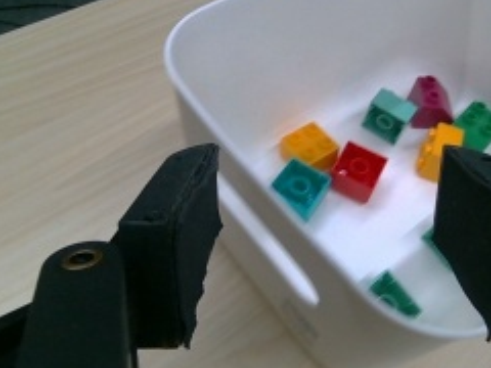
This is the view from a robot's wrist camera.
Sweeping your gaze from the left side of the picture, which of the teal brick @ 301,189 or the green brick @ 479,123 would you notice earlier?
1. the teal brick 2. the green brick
1
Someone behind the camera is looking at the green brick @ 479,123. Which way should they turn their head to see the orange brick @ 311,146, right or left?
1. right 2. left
2
